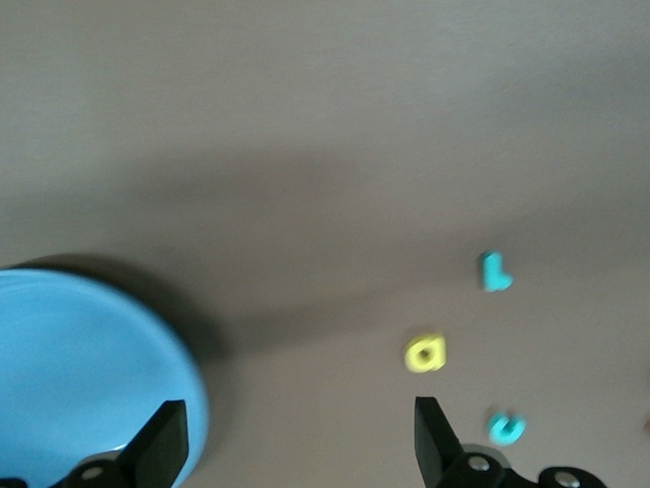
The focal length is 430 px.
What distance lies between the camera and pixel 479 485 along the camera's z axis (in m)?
0.10

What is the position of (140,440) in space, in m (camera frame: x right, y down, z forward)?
(-0.053, 0.057, 0.121)

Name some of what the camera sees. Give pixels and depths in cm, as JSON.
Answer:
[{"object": "round sky-blue plate", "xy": [62, 368], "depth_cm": 29.0}]

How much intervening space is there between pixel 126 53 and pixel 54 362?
0.684ft

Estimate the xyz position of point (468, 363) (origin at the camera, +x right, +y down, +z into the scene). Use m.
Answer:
(0.105, 0.088, 0.306)

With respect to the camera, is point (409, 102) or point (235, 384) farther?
point (235, 384)

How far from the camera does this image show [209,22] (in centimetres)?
23.3

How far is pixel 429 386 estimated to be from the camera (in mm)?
311

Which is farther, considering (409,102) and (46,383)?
(46,383)

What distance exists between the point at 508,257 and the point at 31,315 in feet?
1.04

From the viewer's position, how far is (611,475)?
344mm

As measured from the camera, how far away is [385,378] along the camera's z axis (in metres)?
0.31

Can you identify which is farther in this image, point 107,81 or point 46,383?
point 46,383

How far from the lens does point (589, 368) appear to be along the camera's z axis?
0.31m

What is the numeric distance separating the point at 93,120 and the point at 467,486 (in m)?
0.26

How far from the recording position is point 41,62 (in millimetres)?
236

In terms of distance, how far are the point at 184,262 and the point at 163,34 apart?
0.13 meters

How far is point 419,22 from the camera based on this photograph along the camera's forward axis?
23.7cm
